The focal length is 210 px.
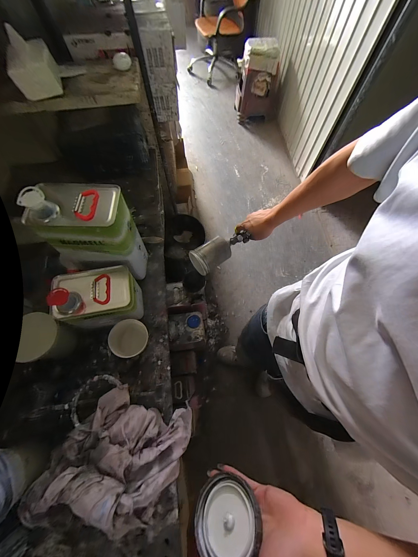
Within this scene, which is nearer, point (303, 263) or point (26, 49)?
point (26, 49)

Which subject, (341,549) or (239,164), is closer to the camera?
(341,549)

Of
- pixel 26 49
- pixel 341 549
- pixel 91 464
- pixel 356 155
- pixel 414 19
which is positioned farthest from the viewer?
pixel 414 19

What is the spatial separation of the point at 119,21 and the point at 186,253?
887mm

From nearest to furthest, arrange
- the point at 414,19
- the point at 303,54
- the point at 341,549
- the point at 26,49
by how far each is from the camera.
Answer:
1. the point at 341,549
2. the point at 26,49
3. the point at 414,19
4. the point at 303,54

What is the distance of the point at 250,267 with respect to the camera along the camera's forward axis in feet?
4.801

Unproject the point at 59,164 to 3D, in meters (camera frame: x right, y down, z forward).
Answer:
(-0.557, -0.425, 0.767)

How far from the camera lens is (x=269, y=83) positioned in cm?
189.3

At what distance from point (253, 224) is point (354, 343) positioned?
1.385 ft

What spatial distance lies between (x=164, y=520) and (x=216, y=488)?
0.811ft

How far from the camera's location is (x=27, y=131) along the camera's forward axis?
2.020 feet

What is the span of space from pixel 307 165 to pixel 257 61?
3.227 feet

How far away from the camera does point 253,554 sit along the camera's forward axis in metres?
0.261

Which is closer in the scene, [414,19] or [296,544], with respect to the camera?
[296,544]

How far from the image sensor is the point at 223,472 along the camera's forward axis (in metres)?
0.345

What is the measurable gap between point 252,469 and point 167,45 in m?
1.807

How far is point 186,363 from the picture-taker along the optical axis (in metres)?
1.062

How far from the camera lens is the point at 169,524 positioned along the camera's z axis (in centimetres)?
44.3

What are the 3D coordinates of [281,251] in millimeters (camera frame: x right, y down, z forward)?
(534, -196, 1506)

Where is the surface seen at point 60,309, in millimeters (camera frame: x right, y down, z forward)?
(-337, 69, 465)

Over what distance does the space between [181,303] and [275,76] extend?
91.99 inches

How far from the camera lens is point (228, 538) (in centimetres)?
28.8

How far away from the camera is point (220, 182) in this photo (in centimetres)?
176.2
